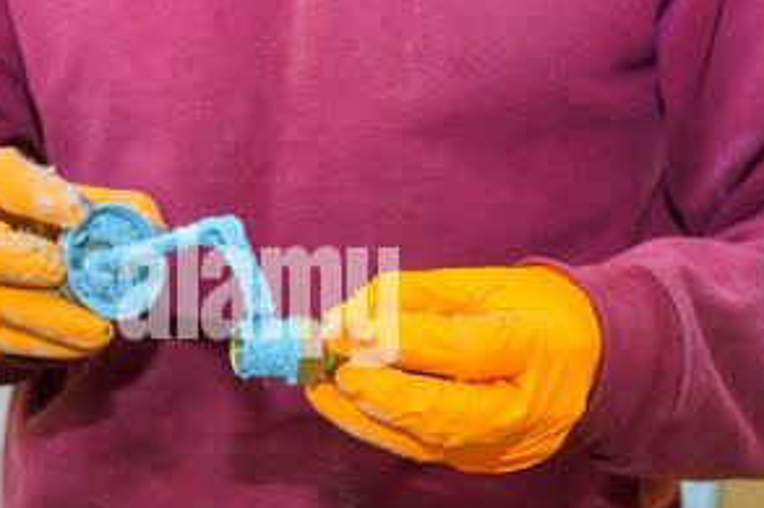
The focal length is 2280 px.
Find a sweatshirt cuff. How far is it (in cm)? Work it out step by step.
Location: (627, 366)
Edge pixels: (624, 264), (629, 472)
Apparent span = sqrt((629 - 624)^2 + (472 - 264)^2) = 208 px
True span ≈ 9.5 cm
Depth = focal length * true span / apparent span = 2280 * 9.5 / 208 = 104.1 cm
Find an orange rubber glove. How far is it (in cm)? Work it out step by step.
Location: (462, 366)
Edge pixels: (308, 392), (598, 355)
Apparent span = sqrt((598 - 308)^2 + (392 - 355)^2) = 292 px
True span ≈ 13.0 cm
Depth = focal length * true span / apparent span = 2280 * 13.0 / 292 = 101.5 cm
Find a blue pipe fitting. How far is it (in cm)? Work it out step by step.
Location: (105, 272)
Edge pixels: (97, 207), (123, 319)
Apparent span = sqrt((123 - 97)^2 + (319 - 207)^2) = 115 px
True span ≈ 5.6 cm
Depth = focal length * true span / apparent span = 2280 * 5.6 / 115 = 111.0 cm
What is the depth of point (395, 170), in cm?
115.4
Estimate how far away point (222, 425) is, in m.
1.21
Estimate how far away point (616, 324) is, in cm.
103.3
